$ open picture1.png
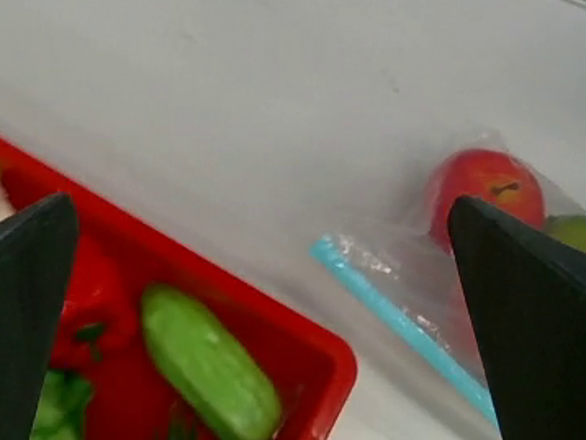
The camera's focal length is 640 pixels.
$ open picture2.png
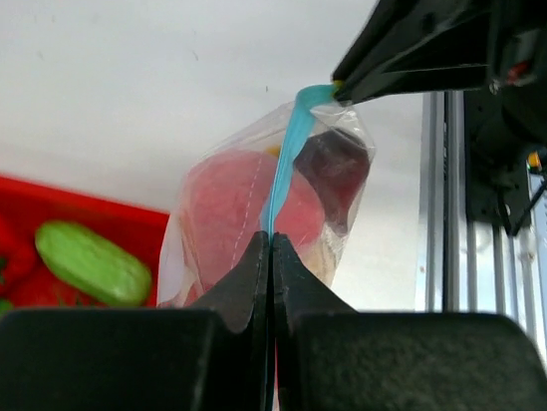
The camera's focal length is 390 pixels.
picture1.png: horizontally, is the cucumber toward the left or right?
left
